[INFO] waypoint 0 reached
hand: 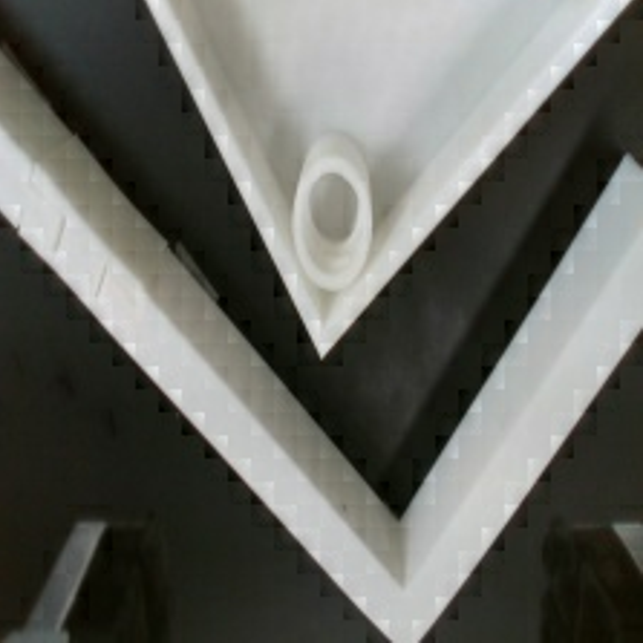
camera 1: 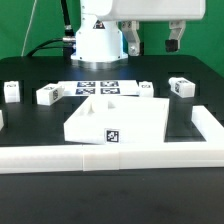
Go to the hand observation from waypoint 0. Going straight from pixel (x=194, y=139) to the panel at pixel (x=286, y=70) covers 0.046 meters.
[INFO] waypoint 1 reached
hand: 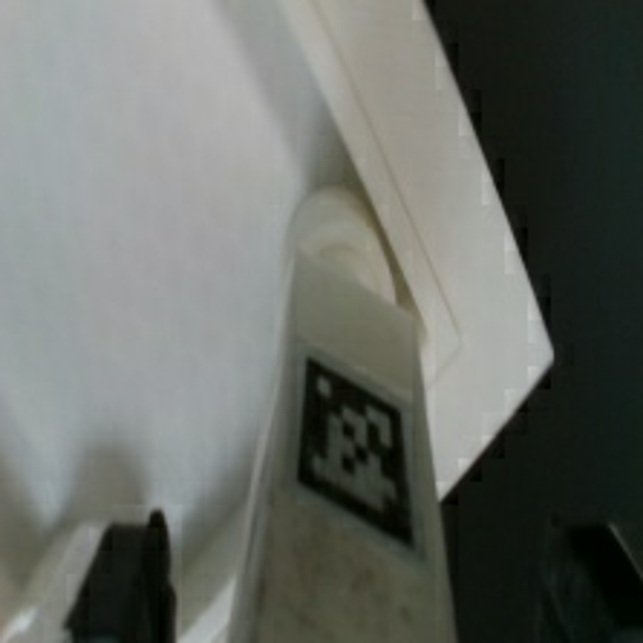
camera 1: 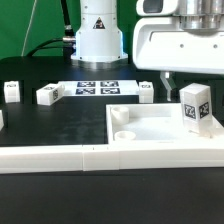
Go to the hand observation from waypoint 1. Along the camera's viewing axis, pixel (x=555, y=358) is 0.161 meters out.
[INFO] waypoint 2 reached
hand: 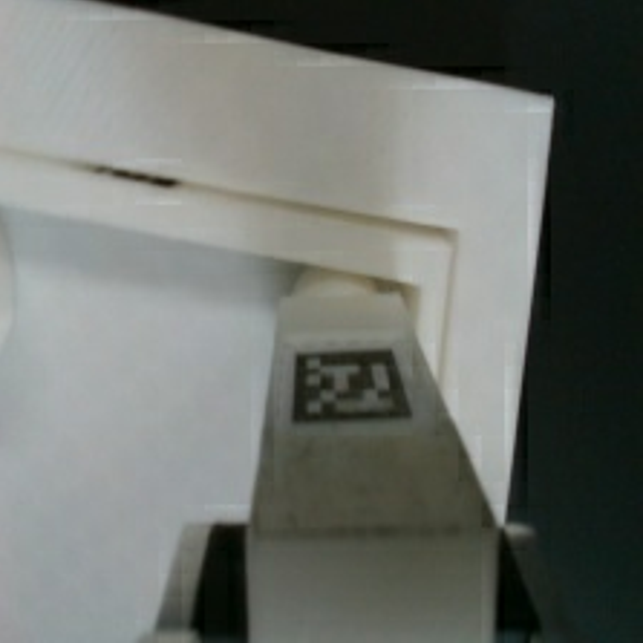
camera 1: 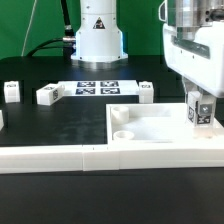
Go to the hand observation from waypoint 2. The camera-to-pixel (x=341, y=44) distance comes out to 0.130 meters.
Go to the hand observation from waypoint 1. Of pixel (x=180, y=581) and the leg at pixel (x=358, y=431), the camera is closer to the leg at pixel (x=358, y=431).
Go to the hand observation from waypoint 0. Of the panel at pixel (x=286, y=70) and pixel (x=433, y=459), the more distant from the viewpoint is pixel (x=433, y=459).
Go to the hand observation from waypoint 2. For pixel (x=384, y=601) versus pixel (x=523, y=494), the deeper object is pixel (x=523, y=494).
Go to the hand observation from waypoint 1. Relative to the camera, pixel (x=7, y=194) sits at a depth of 0.137 meters.
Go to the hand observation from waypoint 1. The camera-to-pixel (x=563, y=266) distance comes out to 0.154 meters.
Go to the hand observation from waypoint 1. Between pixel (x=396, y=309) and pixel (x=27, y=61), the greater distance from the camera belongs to pixel (x=27, y=61).
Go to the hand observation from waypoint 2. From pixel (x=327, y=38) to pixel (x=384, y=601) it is 0.097 meters.
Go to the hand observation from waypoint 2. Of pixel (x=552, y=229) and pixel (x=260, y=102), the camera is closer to pixel (x=260, y=102).
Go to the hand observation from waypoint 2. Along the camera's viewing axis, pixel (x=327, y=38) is 0.129 meters out.
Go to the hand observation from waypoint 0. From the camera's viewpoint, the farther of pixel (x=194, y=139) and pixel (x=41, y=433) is pixel (x=41, y=433).
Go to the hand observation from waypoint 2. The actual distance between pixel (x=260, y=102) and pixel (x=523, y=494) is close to 0.113 meters.
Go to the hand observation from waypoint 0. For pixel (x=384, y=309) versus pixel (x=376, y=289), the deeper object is pixel (x=384, y=309).
